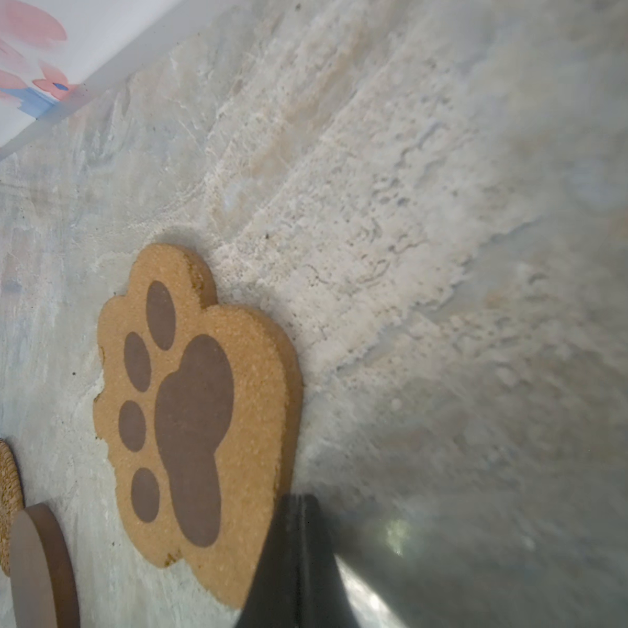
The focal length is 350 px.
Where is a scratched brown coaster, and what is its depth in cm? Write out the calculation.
Position in the image: (199, 402)
Opposite edges: (174, 561), (211, 276)
Apparent size = √((211 - 174)² + (561 - 276)²) = 287 px
Physical size ≈ 10.1 cm
Distance = focal length × physical size / apparent size = 350 × 10.1 / 287 = 12.3 cm
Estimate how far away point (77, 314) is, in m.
0.20
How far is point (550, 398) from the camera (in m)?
0.06
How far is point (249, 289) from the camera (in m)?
0.11
